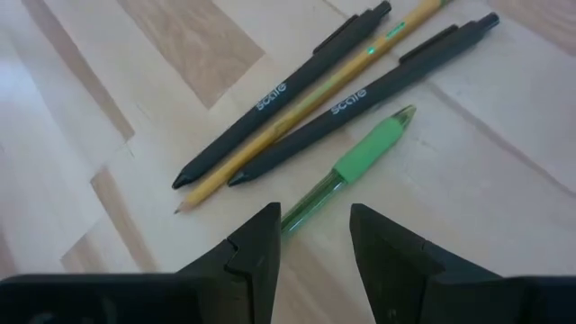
- lateral gap to the green pen @ (x=356, y=161) (cm; count right as positive): 2
- tool tip to the black pen @ (x=454, y=40) (cm): 10
- the yellow pencil @ (x=196, y=198) lateral side: left
- TCP vertical move in camera frame for the green pen @ (x=356, y=161): up
